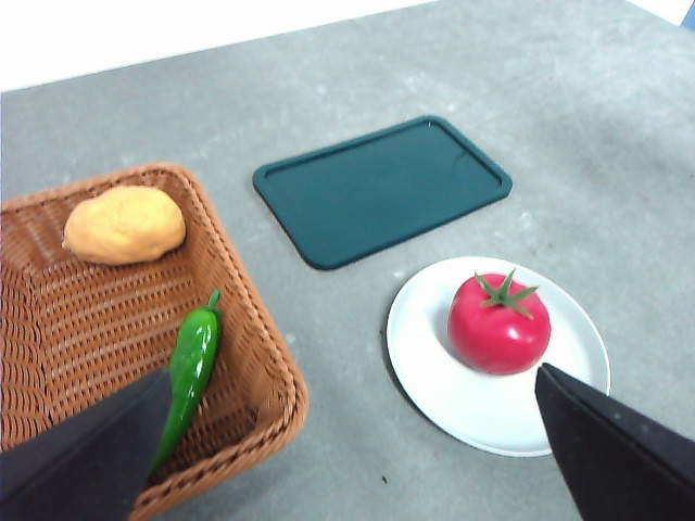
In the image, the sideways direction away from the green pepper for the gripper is right.
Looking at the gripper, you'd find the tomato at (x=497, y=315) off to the right in this shot.
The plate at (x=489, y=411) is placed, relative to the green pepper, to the right in this shot.
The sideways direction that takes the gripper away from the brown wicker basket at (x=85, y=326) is right.
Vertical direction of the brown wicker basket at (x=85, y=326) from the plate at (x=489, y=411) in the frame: up
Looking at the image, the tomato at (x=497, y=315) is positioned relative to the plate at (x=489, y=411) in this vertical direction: up.
